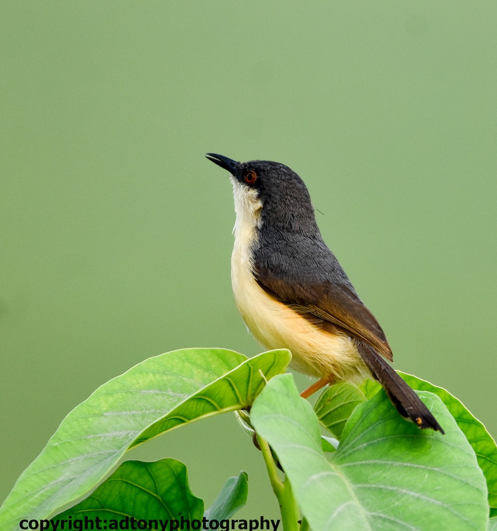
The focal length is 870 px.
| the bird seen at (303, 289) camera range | 277 mm. |
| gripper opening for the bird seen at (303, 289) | 36 mm. |
